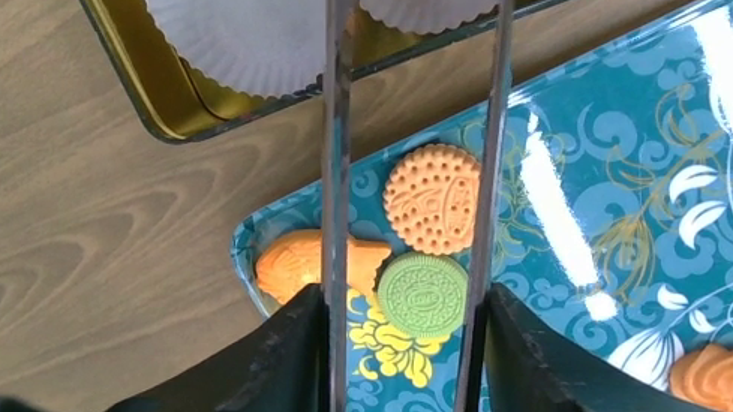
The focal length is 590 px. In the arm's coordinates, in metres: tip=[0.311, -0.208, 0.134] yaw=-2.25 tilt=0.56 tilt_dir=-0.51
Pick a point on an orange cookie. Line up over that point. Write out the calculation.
Orange cookie: at (430, 192)
Where the gripper would land: (433, 188)
Error right in the image: about -0.001 m
Error up in the image: about -0.002 m
Image right, in the arm's axes = (cos(yaw), sin(yaw)) = (cos(-2.25), sin(-2.25)) = (-0.628, -0.778)
Image up, in the arm's axes = (-sin(yaw), cos(yaw)) = (0.778, -0.628)
Move = error right * image right + error up * image up = -0.001 * (-0.628, -0.778) + (-0.002) * (0.778, -0.628) = (-0.001, 0.002) m
Target = tip + move = (0.311, -0.208) + (-0.001, 0.002) = (0.310, -0.206) m
Distance to move = sqrt((-0.001)^2 + 0.002^2) = 0.002 m
Lined up before the move (within 0.02 m)? 0.002 < 0.02, so yes
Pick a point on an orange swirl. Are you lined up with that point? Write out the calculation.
Orange swirl: at (714, 376)
Where the gripper would land: (433, 188)
Error right in the image: about 0.130 m
Error up in the image: about -0.088 m
Image right, in the arm's axes = (cos(yaw), sin(yaw)) = (cos(-2.25), sin(-2.25)) = (-0.628, -0.778)
Image up, in the arm's axes = (-sin(yaw), cos(yaw)) = (0.778, -0.628)
Move = error right * image right + error up * image up = 0.130 * (-0.628, -0.778) + (-0.088) * (0.778, -0.628) = (-0.150, -0.046) m
Target = tip + move = (0.311, -0.208) + (-0.150, -0.046) = (0.161, -0.254) m
Distance to move = sqrt((-0.150)^2 + (-0.046)^2) = 0.157 m
Lined up (within 0.02 m)? 0.157 >= 0.02, so no
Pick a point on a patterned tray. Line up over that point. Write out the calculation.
Patterned tray: at (694, 197)
Where the gripper would land: (433, 188)
Error right in the image: about 0.112 m
Error up in the image: about -0.005 m
Image right, in the arm's axes = (cos(yaw), sin(yaw)) = (cos(-2.25), sin(-2.25)) = (-0.628, -0.778)
Image up, in the arm's axes = (-sin(yaw), cos(yaw)) = (0.778, -0.628)
Move = error right * image right + error up * image up = 0.112 * (-0.628, -0.778) + (-0.005) * (0.778, -0.628) = (-0.074, -0.084) m
Target = tip + move = (0.311, -0.208) + (-0.074, -0.084) = (0.237, -0.292) m
Distance to move = sqrt((-0.074)^2 + (-0.084)^2) = 0.112 m
Lined up before the move (within 0.02 m)? 0.112 >= 0.02, so no
